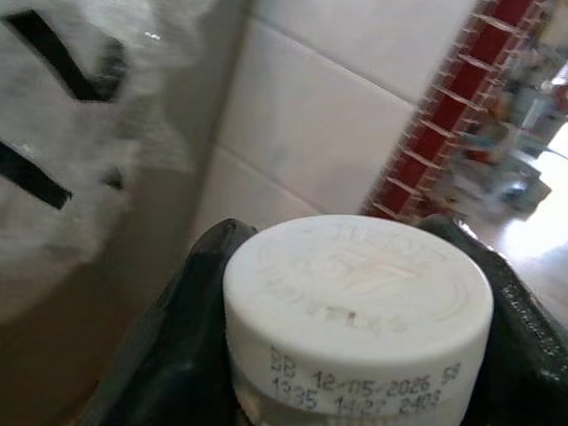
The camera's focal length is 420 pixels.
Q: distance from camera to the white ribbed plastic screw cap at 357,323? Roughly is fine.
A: Roughly 6 centimeters from the viewpoint.
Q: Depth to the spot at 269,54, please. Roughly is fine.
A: Roughly 67 centimeters from the viewpoint.
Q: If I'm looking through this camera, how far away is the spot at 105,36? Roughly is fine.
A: I'd estimate 23 centimeters.
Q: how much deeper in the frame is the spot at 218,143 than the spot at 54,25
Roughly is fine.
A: The gap is 55 centimeters.
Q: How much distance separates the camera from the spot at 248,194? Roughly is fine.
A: Looks like 78 centimeters.
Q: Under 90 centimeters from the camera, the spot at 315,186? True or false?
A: True.
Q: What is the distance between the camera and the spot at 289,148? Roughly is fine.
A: 71 centimeters or so.
